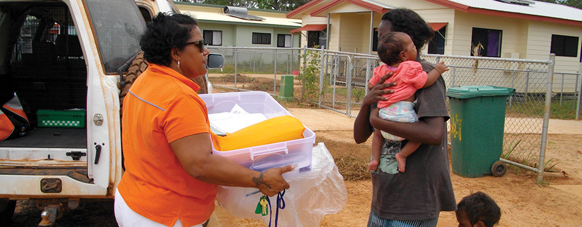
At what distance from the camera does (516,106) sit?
409 inches

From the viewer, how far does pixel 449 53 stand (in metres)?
15.3

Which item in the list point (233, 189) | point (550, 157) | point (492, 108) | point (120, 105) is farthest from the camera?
point (550, 157)

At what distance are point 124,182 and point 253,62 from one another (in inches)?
747

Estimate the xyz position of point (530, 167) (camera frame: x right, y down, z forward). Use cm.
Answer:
(337, 75, 621)

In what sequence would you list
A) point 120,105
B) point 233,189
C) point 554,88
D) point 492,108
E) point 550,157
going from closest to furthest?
point 233,189 < point 120,105 < point 492,108 < point 550,157 < point 554,88

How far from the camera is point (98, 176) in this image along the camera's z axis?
309 cm

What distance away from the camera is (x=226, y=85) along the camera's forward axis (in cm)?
1823

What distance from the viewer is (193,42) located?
2.08 meters

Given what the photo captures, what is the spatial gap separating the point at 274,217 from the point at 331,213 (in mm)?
346

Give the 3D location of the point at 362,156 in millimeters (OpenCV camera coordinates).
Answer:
(1120, 668, 6914)

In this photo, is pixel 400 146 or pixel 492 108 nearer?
pixel 400 146

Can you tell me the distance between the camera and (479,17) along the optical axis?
15.5 metres

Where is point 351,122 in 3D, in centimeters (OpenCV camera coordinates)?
(141, 21, 1032)

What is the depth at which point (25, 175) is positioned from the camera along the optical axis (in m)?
3.12

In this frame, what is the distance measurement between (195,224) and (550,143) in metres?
8.63

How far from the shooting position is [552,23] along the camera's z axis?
16.7 m

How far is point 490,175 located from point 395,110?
184 inches

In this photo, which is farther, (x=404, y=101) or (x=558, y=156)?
(x=558, y=156)

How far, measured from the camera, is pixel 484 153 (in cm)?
600

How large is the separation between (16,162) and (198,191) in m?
2.15

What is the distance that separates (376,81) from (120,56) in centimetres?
213
